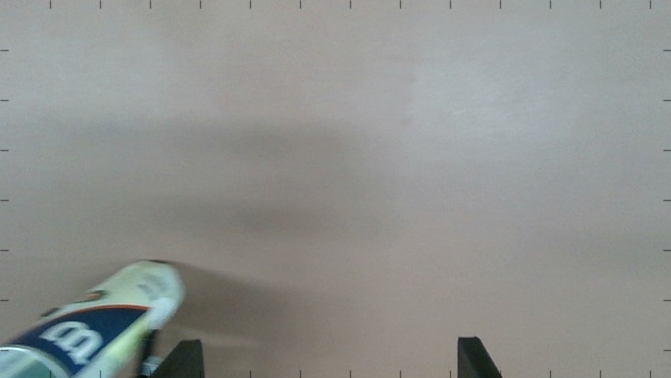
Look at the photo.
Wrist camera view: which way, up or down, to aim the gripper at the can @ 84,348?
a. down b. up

a. down

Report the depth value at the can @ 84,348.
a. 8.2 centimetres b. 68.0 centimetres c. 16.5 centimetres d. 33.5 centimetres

d. 33.5 centimetres

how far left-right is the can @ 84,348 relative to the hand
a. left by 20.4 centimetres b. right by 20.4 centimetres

a. left by 20.4 centimetres

